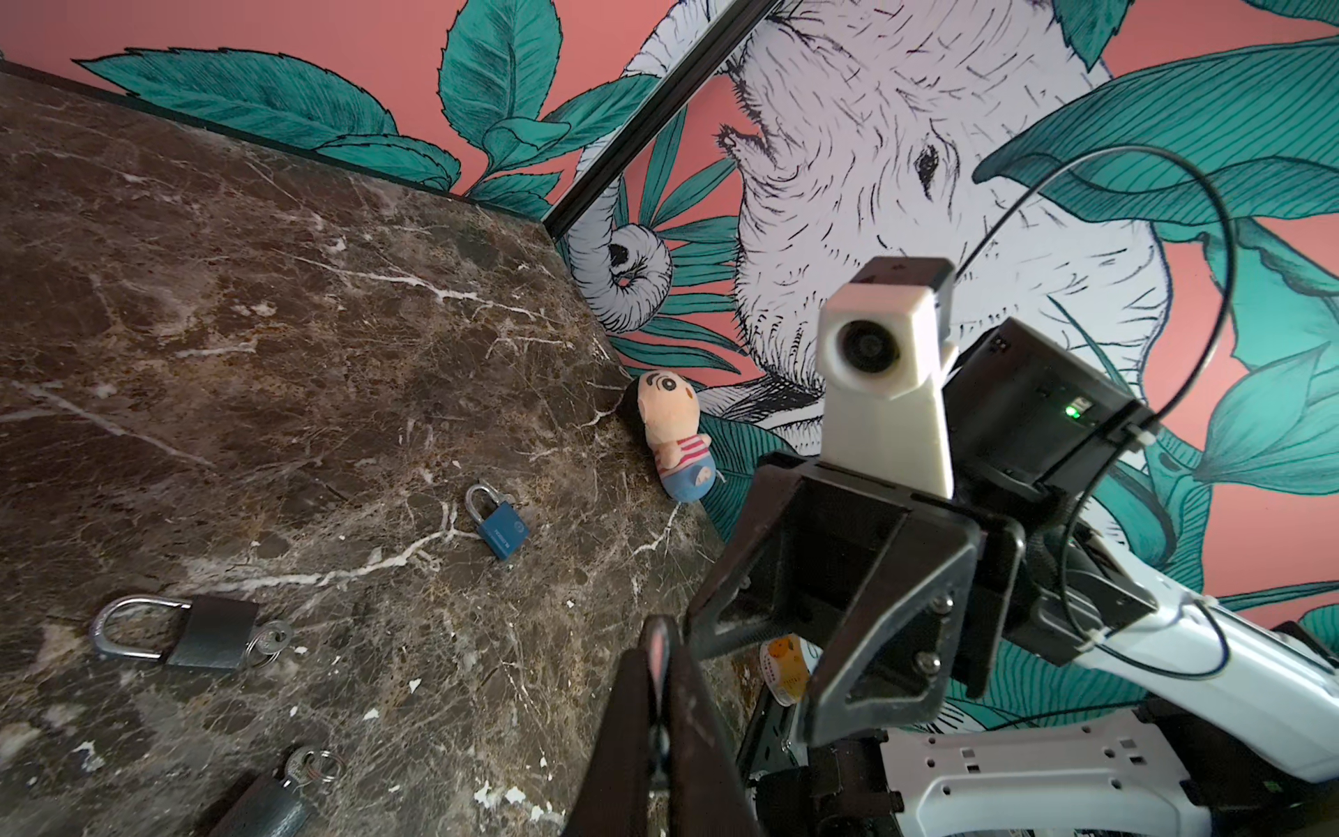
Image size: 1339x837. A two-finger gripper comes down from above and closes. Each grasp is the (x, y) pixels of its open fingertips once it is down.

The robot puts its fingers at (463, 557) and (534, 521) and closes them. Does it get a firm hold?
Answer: Yes

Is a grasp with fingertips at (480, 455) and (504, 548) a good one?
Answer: No

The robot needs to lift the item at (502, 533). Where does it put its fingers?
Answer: [[483, 477], [504, 574]]

